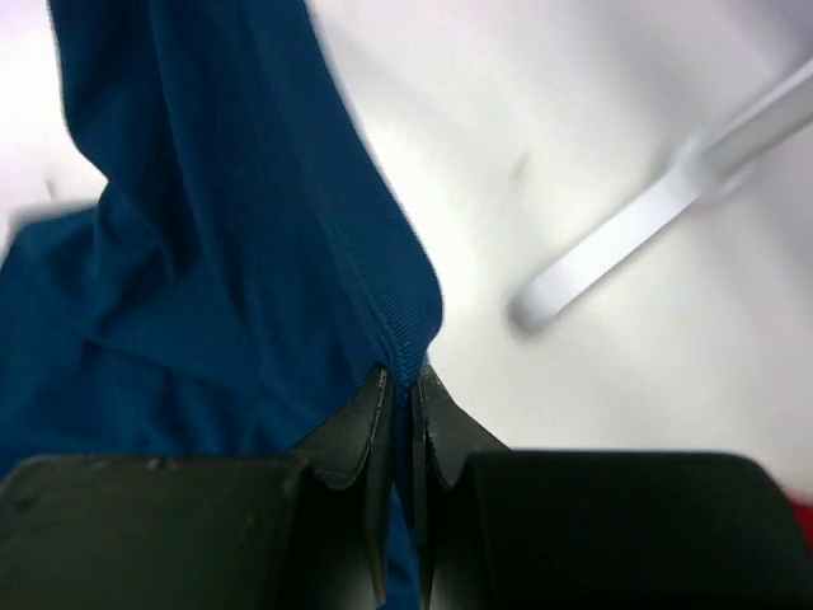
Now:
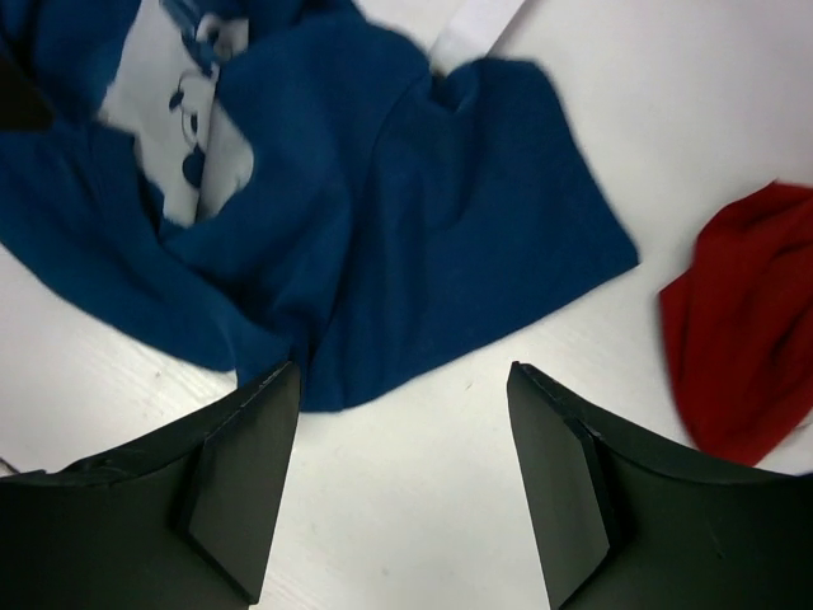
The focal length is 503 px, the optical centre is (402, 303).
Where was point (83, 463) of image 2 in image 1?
on the gripper
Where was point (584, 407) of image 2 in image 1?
on the gripper
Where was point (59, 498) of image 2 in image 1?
on the gripper
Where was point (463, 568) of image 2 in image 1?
out of view
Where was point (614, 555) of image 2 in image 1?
on the gripper
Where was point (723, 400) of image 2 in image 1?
out of view
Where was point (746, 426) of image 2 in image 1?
out of view
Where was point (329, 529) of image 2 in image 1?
out of view
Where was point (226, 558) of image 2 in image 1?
on the gripper
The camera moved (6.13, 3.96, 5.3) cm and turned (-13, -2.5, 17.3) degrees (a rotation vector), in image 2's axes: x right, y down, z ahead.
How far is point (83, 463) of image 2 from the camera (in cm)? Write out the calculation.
Match in image 1: it moves with the camera, so can't triangulate
Depth by eye ~ 7.6 cm
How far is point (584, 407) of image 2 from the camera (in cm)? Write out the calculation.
Match in image 1: it moves with the camera, so can't triangulate
Depth by eye ~ 10.2 cm
